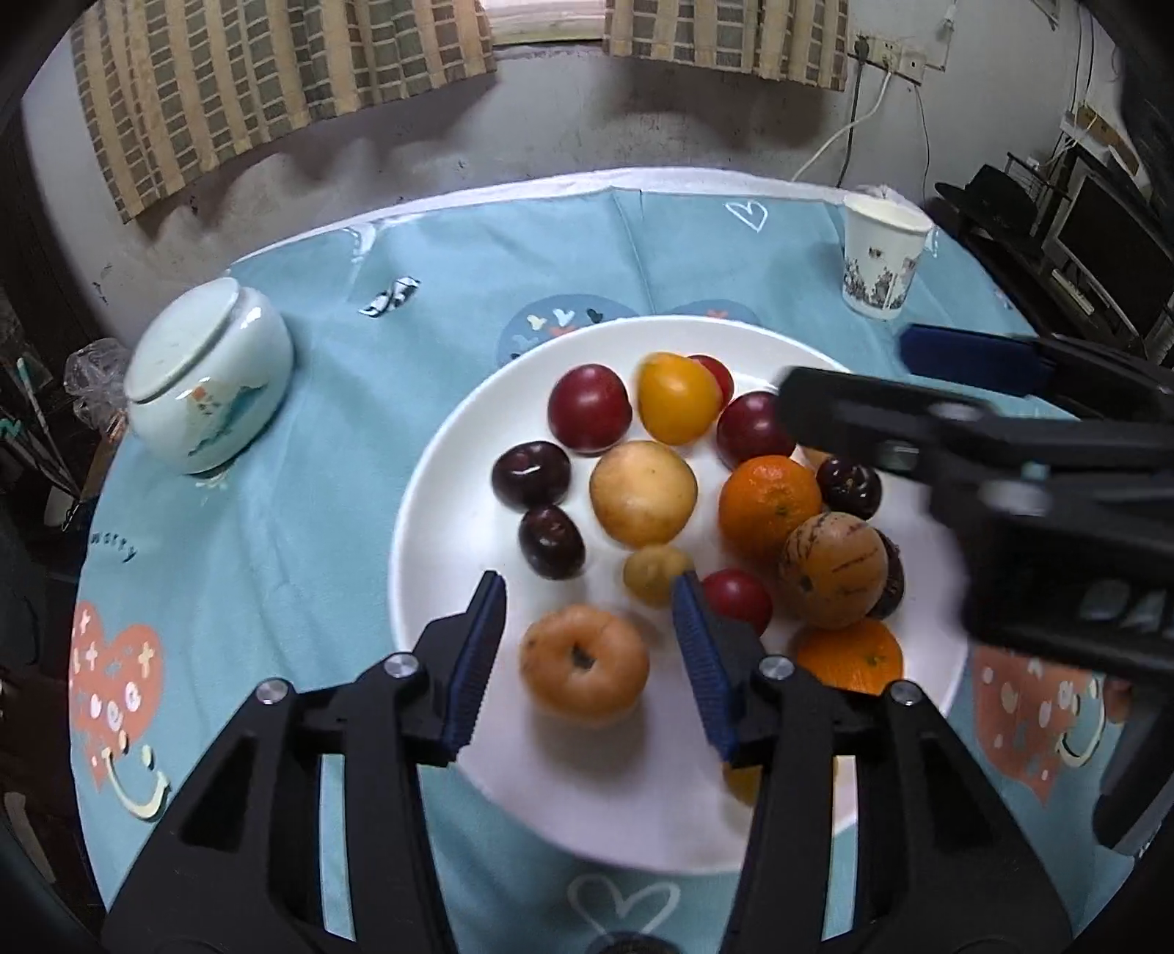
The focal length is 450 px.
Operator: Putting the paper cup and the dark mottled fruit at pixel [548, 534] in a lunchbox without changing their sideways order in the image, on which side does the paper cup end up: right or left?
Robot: Right.
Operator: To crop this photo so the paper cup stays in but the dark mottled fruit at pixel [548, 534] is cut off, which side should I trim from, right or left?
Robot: Left.
